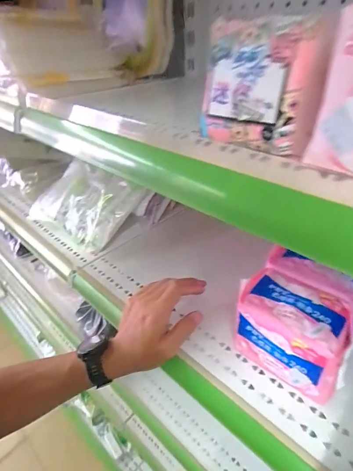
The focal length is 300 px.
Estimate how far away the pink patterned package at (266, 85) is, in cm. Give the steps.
Opposite edges: (267, 16), (268, 153)
True span ≈ 9.2 cm
Apparent span = √((268 - 267)² + (153 - 16)²) = 137 px
Distance from the camera = focal length × true span / apparent span = 300 × 9.2 / 137 = 20.1 cm
